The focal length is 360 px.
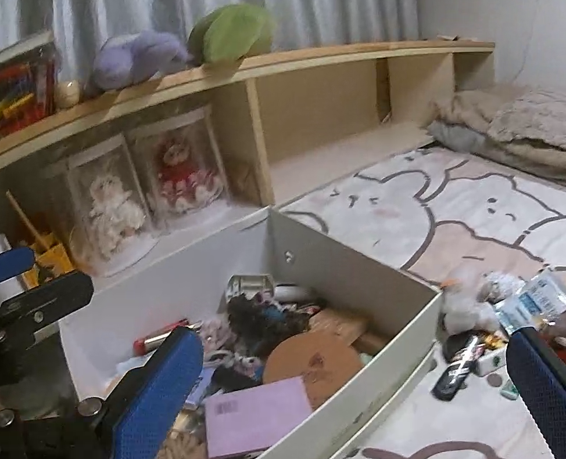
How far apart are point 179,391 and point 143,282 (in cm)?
32.2

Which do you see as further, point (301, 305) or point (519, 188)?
point (519, 188)

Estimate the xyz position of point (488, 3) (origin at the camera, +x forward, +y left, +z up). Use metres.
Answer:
(0.965, -0.708, 0.851)

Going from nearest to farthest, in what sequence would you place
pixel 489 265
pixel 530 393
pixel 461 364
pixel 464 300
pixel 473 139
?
pixel 530 393, pixel 461 364, pixel 464 300, pixel 489 265, pixel 473 139

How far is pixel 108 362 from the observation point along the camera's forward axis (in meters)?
0.381

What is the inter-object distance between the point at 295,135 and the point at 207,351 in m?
0.721

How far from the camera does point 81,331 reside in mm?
349

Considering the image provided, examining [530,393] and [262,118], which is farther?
[262,118]

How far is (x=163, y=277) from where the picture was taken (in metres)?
0.405

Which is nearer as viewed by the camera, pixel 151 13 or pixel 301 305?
pixel 301 305

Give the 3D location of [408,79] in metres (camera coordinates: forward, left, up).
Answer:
(1.046, -0.393, 0.494)

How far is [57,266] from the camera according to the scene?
0.521m

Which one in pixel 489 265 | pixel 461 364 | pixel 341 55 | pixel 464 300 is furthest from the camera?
pixel 341 55

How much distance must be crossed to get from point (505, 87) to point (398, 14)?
0.499m

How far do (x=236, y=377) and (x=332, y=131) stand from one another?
0.860 metres

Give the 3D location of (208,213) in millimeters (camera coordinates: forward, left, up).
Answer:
(693, 146, 31)

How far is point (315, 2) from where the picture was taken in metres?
0.918

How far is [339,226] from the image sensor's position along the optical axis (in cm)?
63.6

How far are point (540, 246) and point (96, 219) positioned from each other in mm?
771

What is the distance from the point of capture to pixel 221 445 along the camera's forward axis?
251 mm

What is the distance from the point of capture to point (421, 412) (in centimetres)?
30.5

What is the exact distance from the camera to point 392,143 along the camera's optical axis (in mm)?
934

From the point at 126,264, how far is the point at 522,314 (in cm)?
61.5
